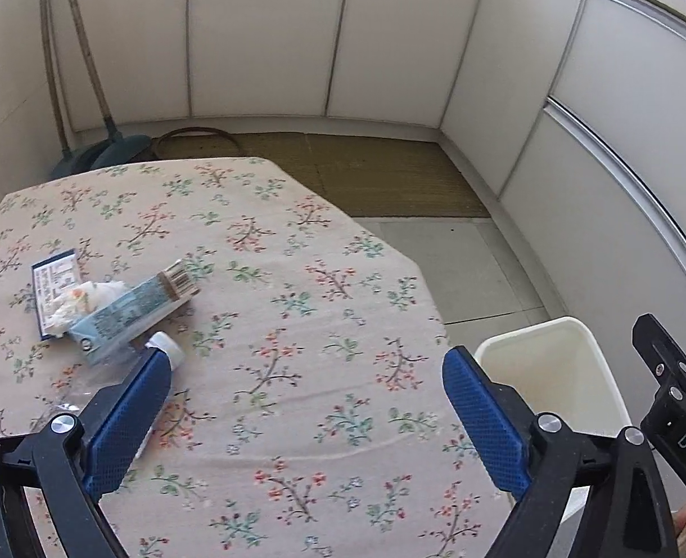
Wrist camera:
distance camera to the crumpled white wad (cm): 24.3
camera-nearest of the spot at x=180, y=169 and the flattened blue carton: flattened blue carton
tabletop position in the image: x=253, y=396
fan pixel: not in this picture
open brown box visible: nope
